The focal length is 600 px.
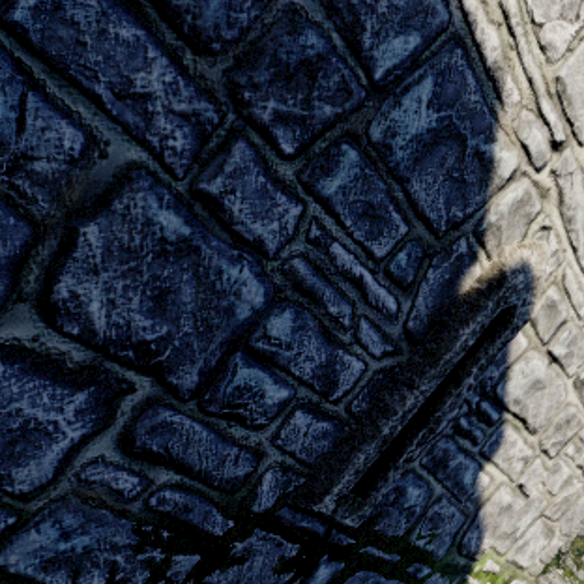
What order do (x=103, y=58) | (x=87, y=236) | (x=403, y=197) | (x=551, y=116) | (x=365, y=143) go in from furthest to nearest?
1. (x=551, y=116)
2. (x=403, y=197)
3. (x=365, y=143)
4. (x=87, y=236)
5. (x=103, y=58)

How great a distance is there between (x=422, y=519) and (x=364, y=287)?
2743 millimetres

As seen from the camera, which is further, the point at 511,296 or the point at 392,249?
the point at 511,296

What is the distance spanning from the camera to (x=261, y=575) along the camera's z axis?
456 cm

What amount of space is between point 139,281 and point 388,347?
1905 mm

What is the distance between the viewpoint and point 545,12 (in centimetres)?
337

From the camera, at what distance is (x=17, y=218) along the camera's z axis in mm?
2374

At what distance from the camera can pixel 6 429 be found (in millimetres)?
2848

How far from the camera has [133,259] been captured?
108 inches

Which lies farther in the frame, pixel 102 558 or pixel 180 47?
pixel 102 558

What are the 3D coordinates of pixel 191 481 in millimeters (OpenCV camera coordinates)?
(-583, 1068, 3697)

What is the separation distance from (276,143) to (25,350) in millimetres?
1472

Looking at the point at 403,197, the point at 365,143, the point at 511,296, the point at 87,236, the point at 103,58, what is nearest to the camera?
the point at 103,58

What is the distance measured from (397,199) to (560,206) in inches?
65.9

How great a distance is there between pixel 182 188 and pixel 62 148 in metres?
0.56

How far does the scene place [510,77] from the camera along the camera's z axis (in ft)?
11.4

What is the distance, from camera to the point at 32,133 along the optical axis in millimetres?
2233

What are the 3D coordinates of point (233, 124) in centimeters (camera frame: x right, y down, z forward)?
(-27, -78, 266)

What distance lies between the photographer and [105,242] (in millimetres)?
2630

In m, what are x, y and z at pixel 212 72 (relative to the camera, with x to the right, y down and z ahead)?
(-0.35, -0.96, 2.48)

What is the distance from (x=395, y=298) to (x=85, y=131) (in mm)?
2269

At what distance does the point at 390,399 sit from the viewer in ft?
14.1

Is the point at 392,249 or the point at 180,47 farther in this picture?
the point at 392,249
